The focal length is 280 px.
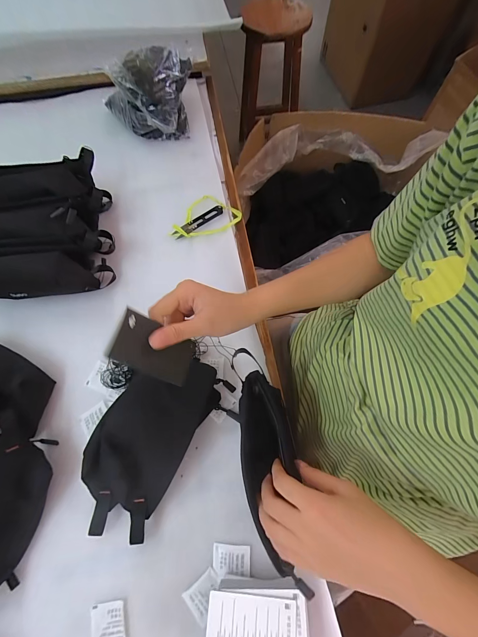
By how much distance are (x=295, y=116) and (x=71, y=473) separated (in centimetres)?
108.6

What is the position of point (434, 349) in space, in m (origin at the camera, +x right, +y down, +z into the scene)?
(0.165, 0.026, 0.238)

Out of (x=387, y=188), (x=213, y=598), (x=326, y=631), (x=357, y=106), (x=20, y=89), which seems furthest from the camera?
(x=357, y=106)

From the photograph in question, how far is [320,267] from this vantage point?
36.4 centimetres

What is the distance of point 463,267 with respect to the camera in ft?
0.668

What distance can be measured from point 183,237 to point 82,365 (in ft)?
0.877

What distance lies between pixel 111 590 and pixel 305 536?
253mm

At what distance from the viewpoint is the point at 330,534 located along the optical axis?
23.0 cm

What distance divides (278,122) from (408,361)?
904 millimetres

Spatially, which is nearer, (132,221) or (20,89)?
(132,221)

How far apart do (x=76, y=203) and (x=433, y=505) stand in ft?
2.006

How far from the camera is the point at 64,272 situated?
1.400 feet

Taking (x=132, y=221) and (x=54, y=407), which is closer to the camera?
(x=54, y=407)

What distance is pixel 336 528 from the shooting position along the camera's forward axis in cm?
23.2

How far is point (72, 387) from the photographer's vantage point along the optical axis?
0.417 metres

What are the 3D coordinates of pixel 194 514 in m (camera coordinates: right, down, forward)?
(-0.055, 0.243, 0.351)

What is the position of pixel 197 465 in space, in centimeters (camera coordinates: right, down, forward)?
(-5.5, 19.5, 37.5)

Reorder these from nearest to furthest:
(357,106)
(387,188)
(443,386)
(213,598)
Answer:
(443,386) → (213,598) → (387,188) → (357,106)

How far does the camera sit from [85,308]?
46.1 centimetres

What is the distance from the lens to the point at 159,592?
319 millimetres

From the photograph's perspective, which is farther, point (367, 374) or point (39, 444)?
point (39, 444)

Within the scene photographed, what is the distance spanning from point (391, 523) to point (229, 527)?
19.2 centimetres

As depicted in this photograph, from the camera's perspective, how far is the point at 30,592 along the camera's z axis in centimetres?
32.7
